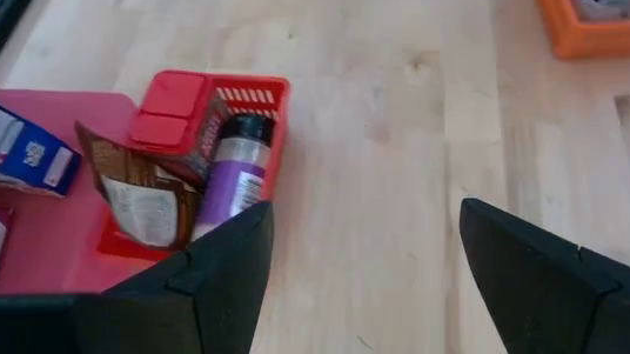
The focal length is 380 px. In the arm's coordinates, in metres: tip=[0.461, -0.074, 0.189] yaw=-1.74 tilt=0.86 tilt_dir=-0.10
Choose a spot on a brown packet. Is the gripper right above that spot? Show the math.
Brown packet: pixel (145, 195)
Going straight down, the gripper lands at: (365, 299)
Offset right in the image ≈ -0.141 m
Offset up in the image ≈ 0.055 m
Image right, in the arm's axes = (cos(yaw), sin(yaw)) = (cos(-1.74), sin(-1.74)) = (-0.168, -0.986)
Image up, in the arm's axes = (-sin(yaw), cos(yaw)) = (0.986, -0.168)
Move = offset right × image right + offset up × image up = -0.141 × (-0.168, -0.986) + 0.055 × (0.986, -0.168) = (0.078, 0.130) m
Target = tip + move = (0.461, -0.074) + (0.078, 0.130) = (0.539, 0.056) m
Distance to move = √(0.078² + 0.130²) = 0.152 m
Lined up (within 0.02 m)? 0.152 ≥ 0.02, so no
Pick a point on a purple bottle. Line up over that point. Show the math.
Purple bottle: pixel (233, 172)
Going straight down, the gripper lands at: (365, 299)
Offset right in the image ≈ -0.092 m
Offset up in the image ≈ 0.082 m
Image right, in the arm's axes = (cos(yaw), sin(yaw)) = (cos(-1.74), sin(-1.74)) = (-0.168, -0.986)
Image up, in the arm's axes = (-sin(yaw), cos(yaw)) = (0.986, -0.168)
Move = offset right × image right + offset up × image up = -0.092 × (-0.168, -0.986) + 0.082 × (0.986, -0.168) = (0.096, 0.077) m
Target = tip + move = (0.461, -0.074) + (0.096, 0.077) = (0.557, 0.003) m
Distance to move = √(0.096² + 0.077²) = 0.123 m
Lined up before the move (within 0.02 m)? 0.123 ≥ 0.02, so no
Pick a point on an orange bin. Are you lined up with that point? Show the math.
Orange bin: pixel (609, 1)
Going straight down, the gripper lands at: (365, 299)
Offset right in the image ≈ 0.199 m
Offset up in the image ≈ 0.205 m
Image right, in the arm's axes = (cos(yaw), sin(yaw)) = (cos(-1.74), sin(-1.74)) = (-0.168, -0.986)
Image up, in the arm's axes = (-sin(yaw), cos(yaw)) = (0.986, -0.168)
Move = offset right × image right + offset up × image up = 0.199 × (-0.168, -0.986) + 0.205 × (0.986, -0.168) = (0.169, -0.231) m
Target = tip + move = (0.461, -0.074) + (0.169, -0.231) = (0.630, -0.305) m
Distance to move = √(0.169² + (-0.231)²) = 0.286 m
Lined up (within 0.02 m)? 0.286 ≥ 0.02, so no
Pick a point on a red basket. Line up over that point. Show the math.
Red basket: pixel (280, 132)
Going straight down, the gripper lands at: (365, 299)
Offset right in the image ≈ -0.057 m
Offset up in the image ≈ 0.108 m
Image right, in the arm's axes = (cos(yaw), sin(yaw)) = (cos(-1.74), sin(-1.74)) = (-0.168, -0.986)
Image up, in the arm's axes = (-sin(yaw), cos(yaw)) = (0.986, -0.168)
Move = offset right × image right + offset up × image up = -0.057 × (-0.168, -0.986) + 0.108 × (0.986, -0.168) = (0.116, 0.038) m
Target = tip + move = (0.461, -0.074) + (0.116, 0.038) = (0.577, -0.036) m
Distance to move = √(0.116² + 0.038²) = 0.122 m
Lined up before the move (within 0.02 m)? 0.122 ≥ 0.02, so no
